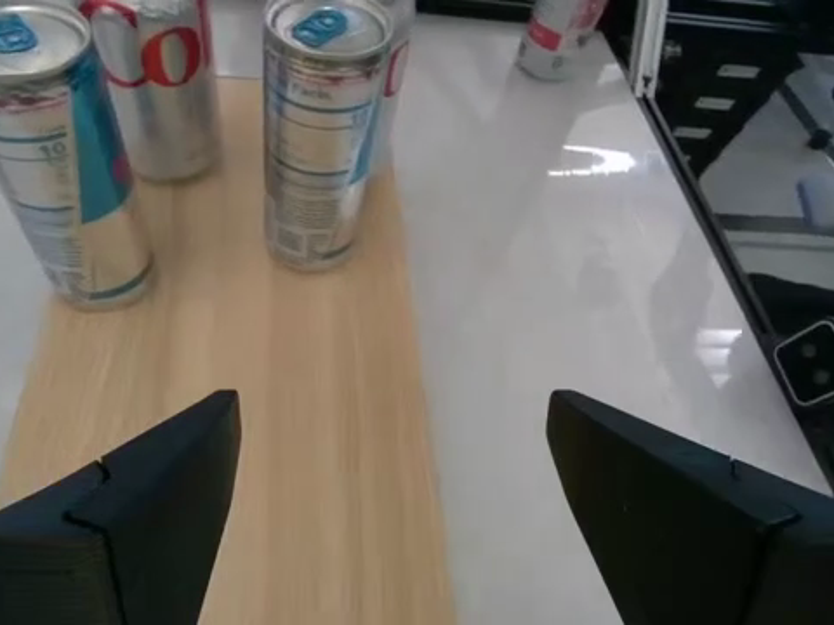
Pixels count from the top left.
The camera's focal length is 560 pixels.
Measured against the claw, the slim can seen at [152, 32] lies left.
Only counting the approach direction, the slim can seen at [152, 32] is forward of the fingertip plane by 8.3 inches.
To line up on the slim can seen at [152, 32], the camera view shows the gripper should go up.
